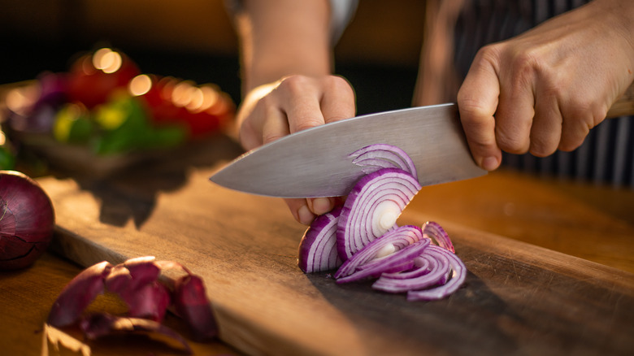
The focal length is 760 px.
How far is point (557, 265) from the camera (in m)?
0.542
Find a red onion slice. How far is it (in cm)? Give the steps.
Pixel: (388, 262)
Edges: (336, 282), (428, 245)
Apparent size = sqrt((428 - 336)^2 + (282 - 245)^2) = 99 px
Real size ≈ 6.7 cm
Depth = focal length * real size / apparent size = 760 * 6.7 / 99 = 51.4 cm
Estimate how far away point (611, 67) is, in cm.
55.2
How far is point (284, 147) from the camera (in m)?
0.535
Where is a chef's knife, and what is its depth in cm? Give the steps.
Pixel: (344, 138)
Edges: (212, 177), (463, 136)
Apparent size = sqrt((463 - 212)^2 + (177 - 136)^2) = 254 px
Real size ≈ 18.5 cm
Depth = focal length * real size / apparent size = 760 * 18.5 / 254 = 55.4 cm
